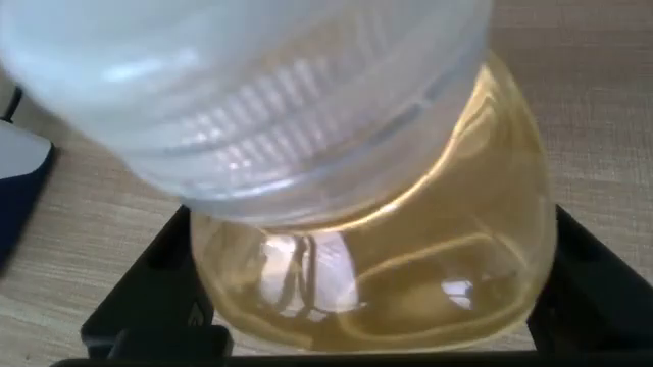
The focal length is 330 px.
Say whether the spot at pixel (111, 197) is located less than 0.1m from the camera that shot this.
No
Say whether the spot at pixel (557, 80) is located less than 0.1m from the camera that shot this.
No
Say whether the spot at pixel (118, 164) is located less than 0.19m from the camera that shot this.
No
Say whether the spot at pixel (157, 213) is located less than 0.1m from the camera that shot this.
No
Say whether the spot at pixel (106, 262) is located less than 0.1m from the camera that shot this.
No
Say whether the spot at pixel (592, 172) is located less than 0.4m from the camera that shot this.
Yes
